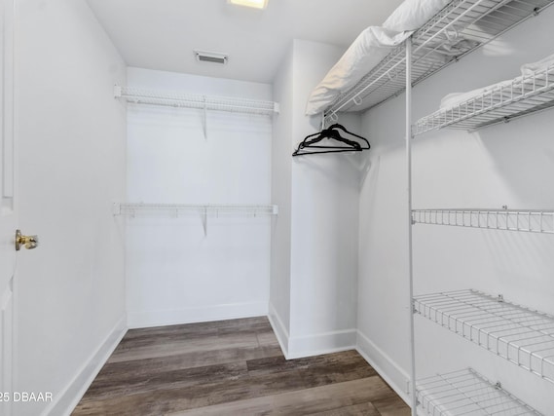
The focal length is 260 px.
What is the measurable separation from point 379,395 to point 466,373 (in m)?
0.63

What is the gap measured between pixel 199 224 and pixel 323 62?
1.80 meters

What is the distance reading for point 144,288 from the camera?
2.46m

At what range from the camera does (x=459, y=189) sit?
1.23 meters

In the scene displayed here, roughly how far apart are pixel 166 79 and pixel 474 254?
275 centimetres

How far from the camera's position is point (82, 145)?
5.31 feet

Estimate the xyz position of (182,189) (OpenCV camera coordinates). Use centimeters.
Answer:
(-90, -18, 252)

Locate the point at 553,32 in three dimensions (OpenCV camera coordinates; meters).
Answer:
(0.96, -0.61, 0.87)

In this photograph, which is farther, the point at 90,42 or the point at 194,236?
the point at 194,236

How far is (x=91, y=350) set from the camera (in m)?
1.74

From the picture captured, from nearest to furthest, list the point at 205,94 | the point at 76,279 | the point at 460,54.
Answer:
the point at 460,54 < the point at 76,279 < the point at 205,94

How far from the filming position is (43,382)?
1.27 meters

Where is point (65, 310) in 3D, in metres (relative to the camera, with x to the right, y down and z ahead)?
(-1.15, 0.56, 1.45)

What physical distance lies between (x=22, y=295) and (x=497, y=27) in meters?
2.25

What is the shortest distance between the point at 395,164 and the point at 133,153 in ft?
7.34

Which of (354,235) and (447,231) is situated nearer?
(447,231)

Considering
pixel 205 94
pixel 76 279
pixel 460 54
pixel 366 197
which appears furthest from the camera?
pixel 205 94

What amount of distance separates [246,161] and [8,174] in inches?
74.2

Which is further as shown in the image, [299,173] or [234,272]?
[234,272]

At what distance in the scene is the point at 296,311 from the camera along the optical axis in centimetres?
196

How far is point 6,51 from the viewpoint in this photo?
85 centimetres

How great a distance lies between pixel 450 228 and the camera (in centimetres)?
128

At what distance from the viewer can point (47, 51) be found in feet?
4.26
